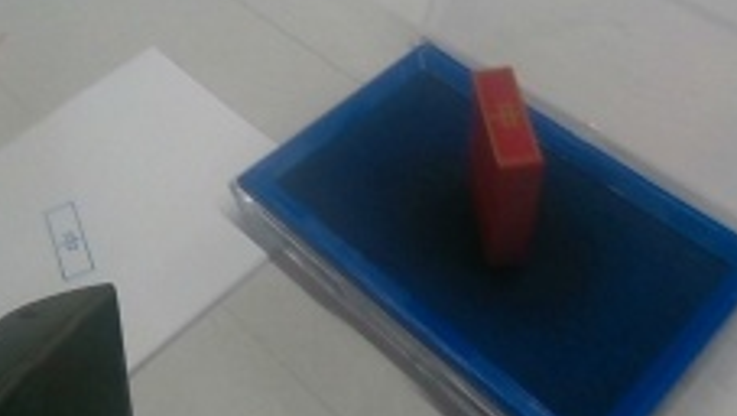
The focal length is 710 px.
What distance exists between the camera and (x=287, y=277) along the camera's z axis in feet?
0.704

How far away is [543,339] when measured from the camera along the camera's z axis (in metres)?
0.177

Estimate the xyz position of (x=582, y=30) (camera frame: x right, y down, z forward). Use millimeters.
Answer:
(81, -66, 266)

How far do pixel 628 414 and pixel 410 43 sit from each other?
0.531 ft

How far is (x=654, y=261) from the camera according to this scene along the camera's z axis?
0.187 m

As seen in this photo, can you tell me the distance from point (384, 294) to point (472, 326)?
0.083 ft

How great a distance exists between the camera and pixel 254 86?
26.6 cm

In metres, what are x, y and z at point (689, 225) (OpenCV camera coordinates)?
(0.090, 0.005, 0.192)

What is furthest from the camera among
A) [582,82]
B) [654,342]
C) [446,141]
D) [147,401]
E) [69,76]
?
[69,76]

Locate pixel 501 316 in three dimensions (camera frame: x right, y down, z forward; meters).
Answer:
(0.035, 0.029, 0.182)

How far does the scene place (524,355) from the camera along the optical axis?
17.4 centimetres

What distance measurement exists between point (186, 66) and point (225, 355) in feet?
0.408

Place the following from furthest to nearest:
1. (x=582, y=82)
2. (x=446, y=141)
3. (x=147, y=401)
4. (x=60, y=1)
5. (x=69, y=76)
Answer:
1. (x=60, y=1)
2. (x=69, y=76)
3. (x=582, y=82)
4. (x=446, y=141)
5. (x=147, y=401)

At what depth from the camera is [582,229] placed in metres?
0.196

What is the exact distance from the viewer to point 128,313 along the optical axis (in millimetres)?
213

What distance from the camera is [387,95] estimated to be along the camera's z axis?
0.768ft

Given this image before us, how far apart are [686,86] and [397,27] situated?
0.356ft

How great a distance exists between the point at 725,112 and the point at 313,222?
14.5 centimetres

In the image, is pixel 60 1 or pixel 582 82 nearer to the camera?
pixel 582 82

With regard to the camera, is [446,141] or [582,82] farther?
[582,82]

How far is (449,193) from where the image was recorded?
208 millimetres

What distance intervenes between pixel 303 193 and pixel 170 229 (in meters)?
0.048

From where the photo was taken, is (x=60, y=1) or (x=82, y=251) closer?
(x=82, y=251)
